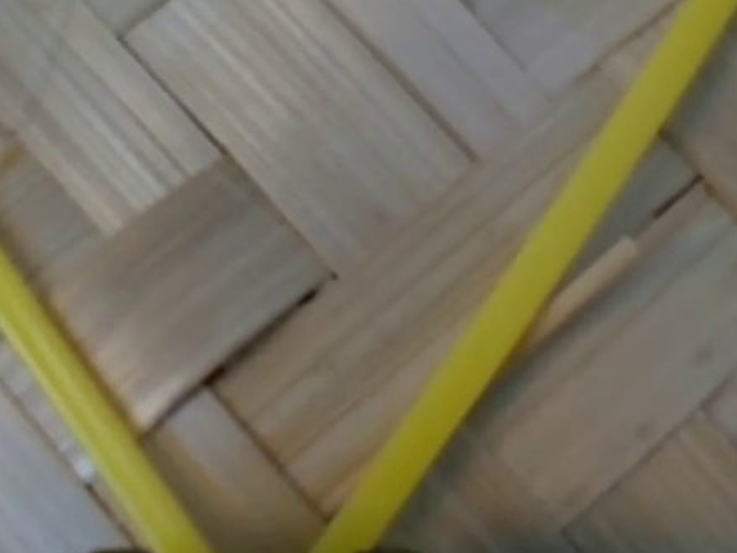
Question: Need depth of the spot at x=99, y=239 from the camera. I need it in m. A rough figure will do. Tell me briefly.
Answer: Around 0.14 m.

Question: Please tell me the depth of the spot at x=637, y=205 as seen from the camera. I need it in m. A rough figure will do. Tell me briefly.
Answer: The spot at x=637, y=205 sits about 0.14 m away.

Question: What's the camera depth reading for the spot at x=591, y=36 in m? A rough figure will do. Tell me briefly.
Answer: 0.14 m or so.

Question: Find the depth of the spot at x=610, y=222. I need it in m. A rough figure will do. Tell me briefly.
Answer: 0.14 m or so.

